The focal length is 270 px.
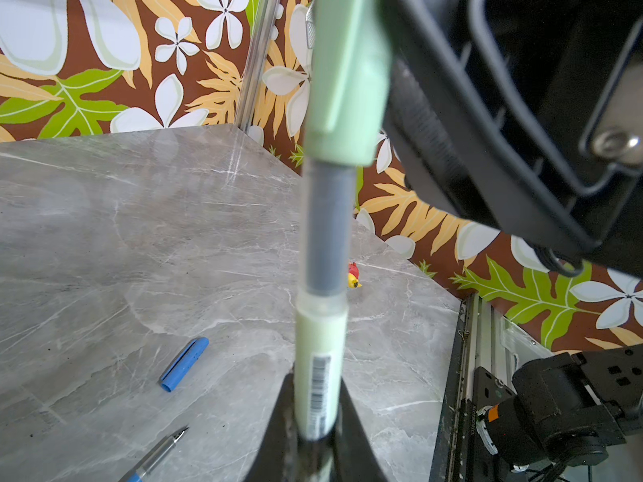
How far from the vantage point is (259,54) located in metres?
0.664

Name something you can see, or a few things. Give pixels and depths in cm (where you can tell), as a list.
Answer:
- blue cap (183,364): 27.7 cm
- pale green cap (344,83)
- blue pen (154,457): 22.7 cm

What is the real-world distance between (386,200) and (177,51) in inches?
20.70

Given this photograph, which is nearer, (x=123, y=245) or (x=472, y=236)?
(x=123, y=245)

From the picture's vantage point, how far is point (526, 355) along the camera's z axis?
55.0 centimetres

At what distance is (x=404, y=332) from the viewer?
45.8 cm

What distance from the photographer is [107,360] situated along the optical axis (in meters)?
0.259

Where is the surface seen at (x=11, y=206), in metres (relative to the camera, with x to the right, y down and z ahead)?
(-0.384, -0.040, 0.321)

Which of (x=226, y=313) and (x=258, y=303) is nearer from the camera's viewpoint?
(x=226, y=313)

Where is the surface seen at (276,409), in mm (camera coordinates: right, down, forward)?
(-13, 44, 76)

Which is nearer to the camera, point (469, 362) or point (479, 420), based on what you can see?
point (479, 420)

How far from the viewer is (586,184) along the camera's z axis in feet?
0.208

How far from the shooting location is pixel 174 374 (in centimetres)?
26.7

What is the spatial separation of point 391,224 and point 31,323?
2.064ft

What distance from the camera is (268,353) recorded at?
33.4cm

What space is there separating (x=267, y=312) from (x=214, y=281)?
84 millimetres

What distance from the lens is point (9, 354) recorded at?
0.758 feet

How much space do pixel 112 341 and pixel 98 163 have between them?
306mm
